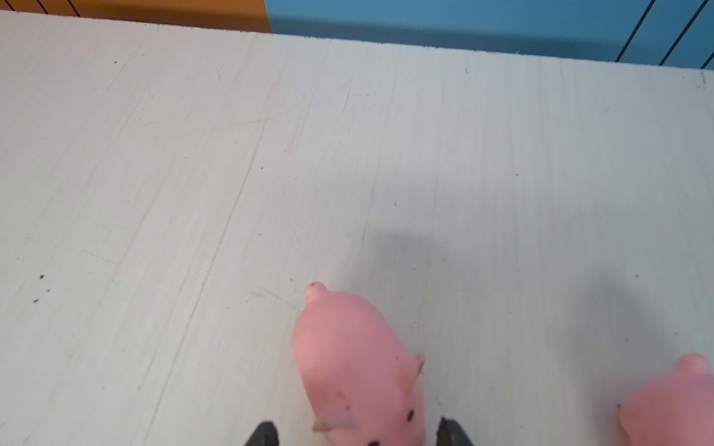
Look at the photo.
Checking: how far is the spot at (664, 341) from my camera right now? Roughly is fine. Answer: Approximately 123 millimeters.
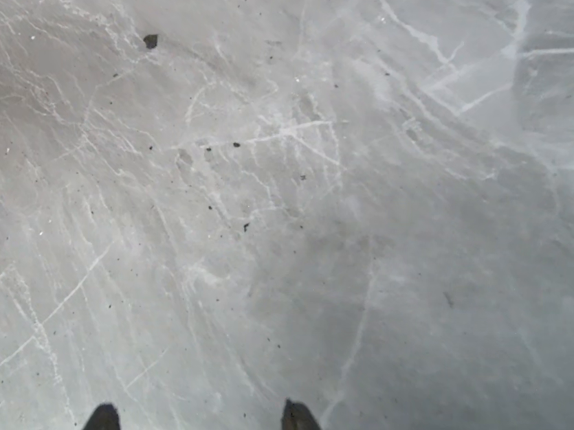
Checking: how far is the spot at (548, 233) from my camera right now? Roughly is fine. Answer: Approximately 165 millimeters.
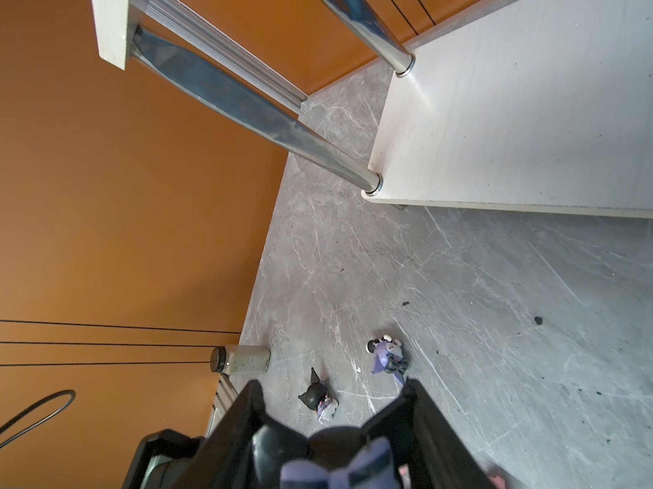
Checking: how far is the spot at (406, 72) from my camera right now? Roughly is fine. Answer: Approximately 360 millimeters.
